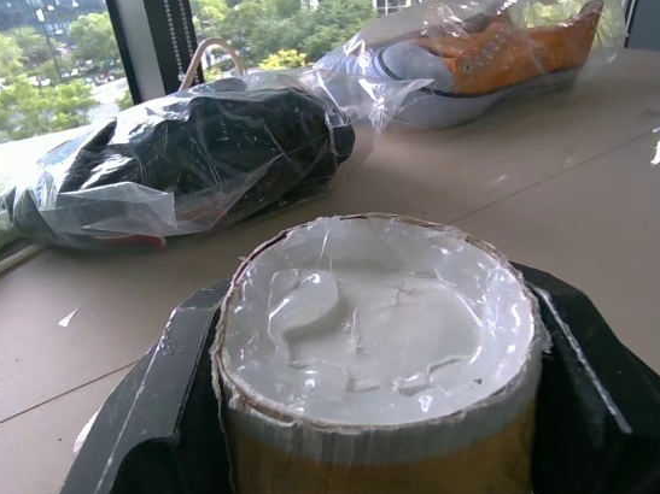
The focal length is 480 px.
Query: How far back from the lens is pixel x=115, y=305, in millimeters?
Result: About 213 millimeters from the camera.
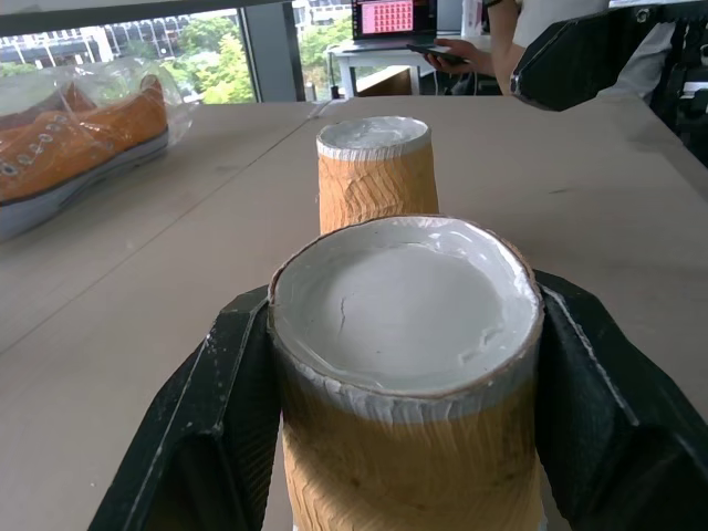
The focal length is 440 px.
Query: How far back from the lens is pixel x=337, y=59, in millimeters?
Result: About 1226 millimeters from the camera.
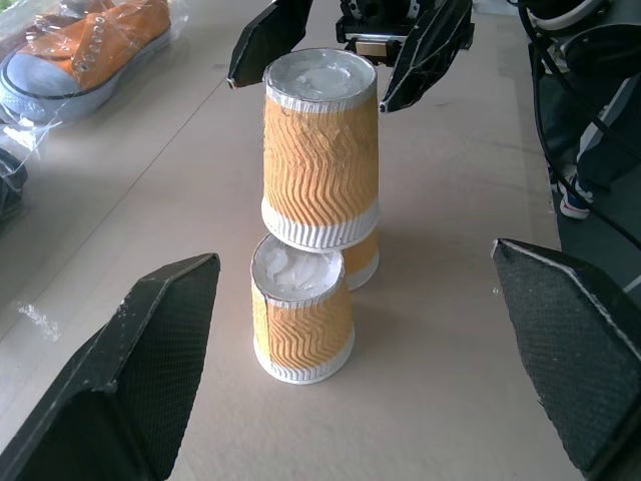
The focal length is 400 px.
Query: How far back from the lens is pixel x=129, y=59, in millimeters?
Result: About 467 millimeters from the camera.
